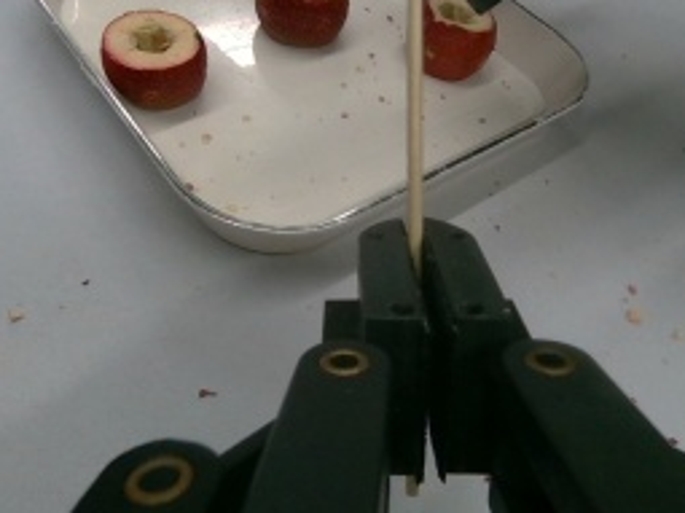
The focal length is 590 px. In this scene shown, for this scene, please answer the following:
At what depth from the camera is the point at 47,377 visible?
12.4cm

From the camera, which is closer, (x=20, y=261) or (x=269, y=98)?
(x=20, y=261)

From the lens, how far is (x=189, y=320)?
137mm

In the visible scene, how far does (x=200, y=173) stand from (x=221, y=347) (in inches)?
2.06

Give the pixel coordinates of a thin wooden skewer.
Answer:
[417, 76]

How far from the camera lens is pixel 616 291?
6.46 inches

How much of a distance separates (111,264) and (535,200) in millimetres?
124

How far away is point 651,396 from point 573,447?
10.8 centimetres

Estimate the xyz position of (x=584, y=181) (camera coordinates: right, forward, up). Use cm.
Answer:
(8.0, 19.0, 2.5)

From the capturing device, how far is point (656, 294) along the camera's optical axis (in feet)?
0.544

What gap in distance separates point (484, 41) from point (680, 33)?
13.1cm

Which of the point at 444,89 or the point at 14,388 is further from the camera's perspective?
the point at 444,89

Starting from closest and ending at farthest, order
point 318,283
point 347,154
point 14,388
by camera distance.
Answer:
1. point 14,388
2. point 318,283
3. point 347,154

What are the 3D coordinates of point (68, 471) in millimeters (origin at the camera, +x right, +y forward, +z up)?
(-53, 114, -42)

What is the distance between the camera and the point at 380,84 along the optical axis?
0.643 ft

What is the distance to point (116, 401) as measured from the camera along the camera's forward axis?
124 millimetres

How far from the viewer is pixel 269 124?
17.5 cm

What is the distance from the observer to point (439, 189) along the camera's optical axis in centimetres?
17.6
